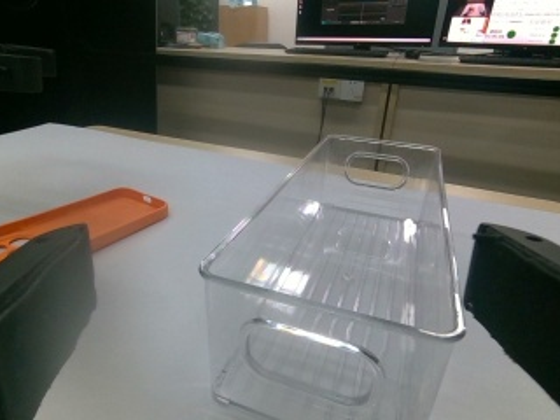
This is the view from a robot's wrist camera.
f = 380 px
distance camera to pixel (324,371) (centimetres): 15.2
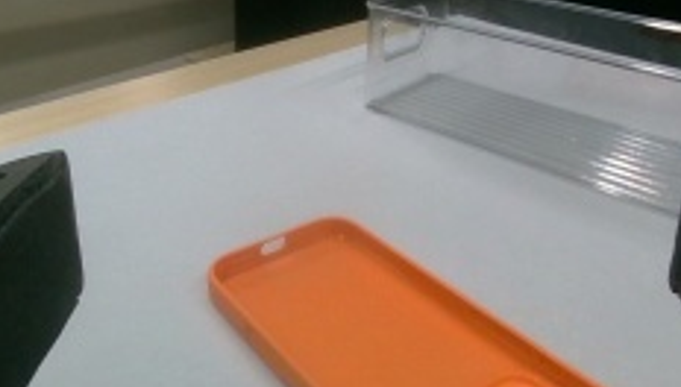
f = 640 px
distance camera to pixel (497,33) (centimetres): 34.7
